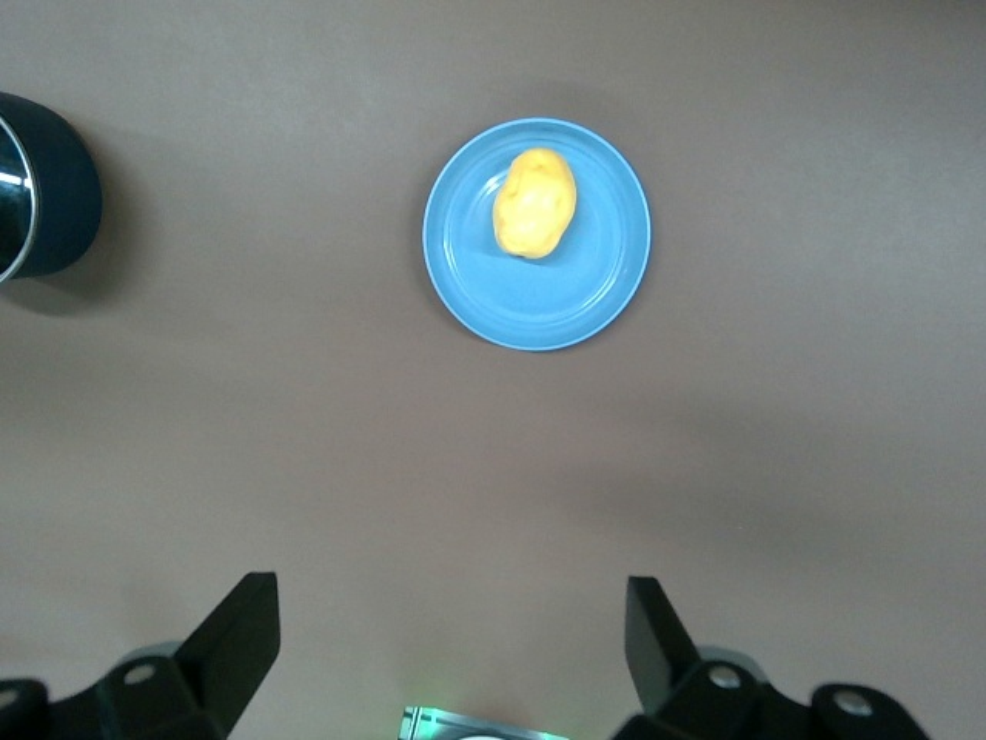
Input: The plate — how wide is it in reality? Reply in plain English.
Output: The real-world width of the plate is close to 7.9 inches.
Input: Where along the depth axis is the plate, counting from the camera? Reply in plain English.
Output: Measured from the camera, the plate is 21.7 inches away.
